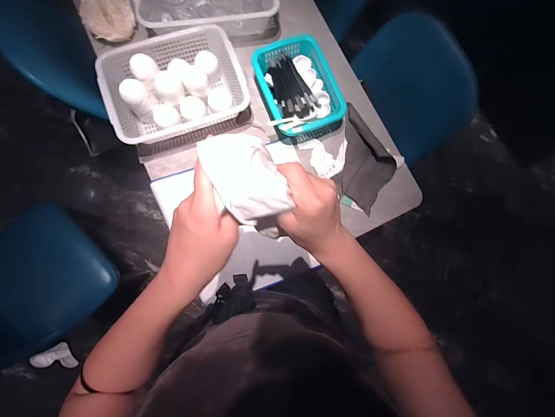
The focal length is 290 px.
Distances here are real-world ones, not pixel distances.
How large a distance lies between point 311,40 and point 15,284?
1.274m

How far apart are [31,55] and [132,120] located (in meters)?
0.347

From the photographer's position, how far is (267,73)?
836 millimetres

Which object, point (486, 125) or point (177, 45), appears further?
point (486, 125)

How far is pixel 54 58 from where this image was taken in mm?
895

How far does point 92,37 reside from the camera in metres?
0.863

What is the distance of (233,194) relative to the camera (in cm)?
26.7

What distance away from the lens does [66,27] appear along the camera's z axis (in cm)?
108.7

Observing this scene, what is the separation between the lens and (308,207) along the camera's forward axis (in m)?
0.278

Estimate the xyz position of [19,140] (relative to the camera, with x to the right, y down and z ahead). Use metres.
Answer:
(-1.366, -0.360, 1.529)

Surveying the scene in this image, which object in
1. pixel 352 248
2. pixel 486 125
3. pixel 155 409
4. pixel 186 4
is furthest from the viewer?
pixel 486 125

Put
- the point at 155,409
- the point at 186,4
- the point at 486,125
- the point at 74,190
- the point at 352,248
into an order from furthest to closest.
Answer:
the point at 486,125 → the point at 74,190 → the point at 186,4 → the point at 352,248 → the point at 155,409

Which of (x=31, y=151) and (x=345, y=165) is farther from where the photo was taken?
(x=31, y=151)

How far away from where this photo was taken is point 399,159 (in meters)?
0.820

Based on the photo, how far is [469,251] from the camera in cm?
154.7

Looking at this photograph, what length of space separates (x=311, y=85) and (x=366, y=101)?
0.191 metres

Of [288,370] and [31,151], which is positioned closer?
[288,370]

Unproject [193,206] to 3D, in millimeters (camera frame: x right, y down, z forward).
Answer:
(-83, -2, 285)

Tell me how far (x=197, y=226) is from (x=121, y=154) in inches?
63.17

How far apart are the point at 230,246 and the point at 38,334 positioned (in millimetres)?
1183

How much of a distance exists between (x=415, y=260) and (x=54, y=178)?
1941mm

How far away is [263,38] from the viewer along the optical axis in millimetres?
951

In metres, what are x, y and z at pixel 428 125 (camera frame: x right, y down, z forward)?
(0.550, -0.301, 1.050)
